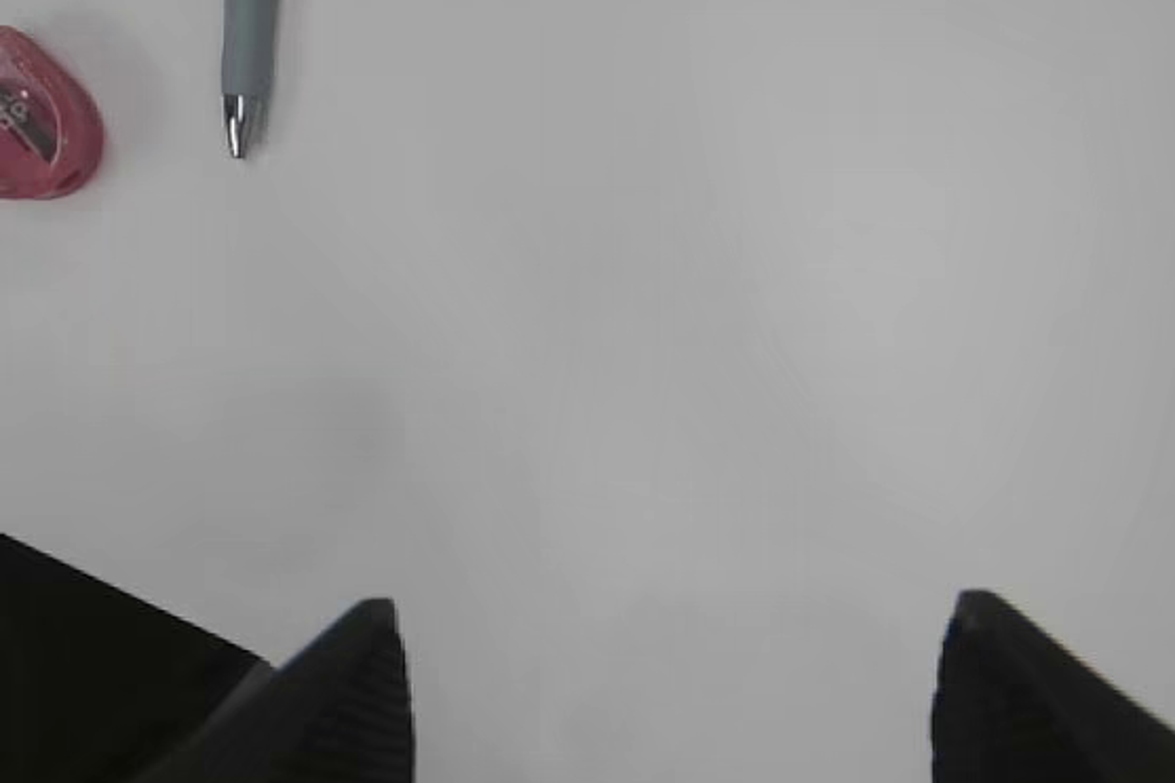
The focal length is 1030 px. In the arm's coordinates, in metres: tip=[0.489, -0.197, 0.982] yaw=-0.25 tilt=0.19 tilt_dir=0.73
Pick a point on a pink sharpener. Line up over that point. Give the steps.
Pink sharpener: at (43, 119)
Going straight down, the gripper lands at: (585, 324)
Offset right in the picture ≈ -0.136 m
Offset up in the picture ≈ 0.057 m
Picture right, in the arm's axes = (cos(yaw), sin(yaw)) = (cos(-0.25), sin(-0.25)) = (0.969, -0.247)
Picture up, in the arm's axes = (-sin(yaw), cos(yaw)) = (0.247, 0.969)
Move = offset right × picture right + offset up × picture up = -0.136 × (0.969, -0.247) + 0.057 × (0.247, 0.969) = (-0.118, 0.089) m
Goal = tip + move = (0.489, -0.197) + (-0.118, 0.089) = (0.371, -0.108) m
Distance to move = √((-0.118)² + 0.089²) = 0.148 m
Lined up before moving (within 0.02 m)? 0.148 ≥ 0.02, so no
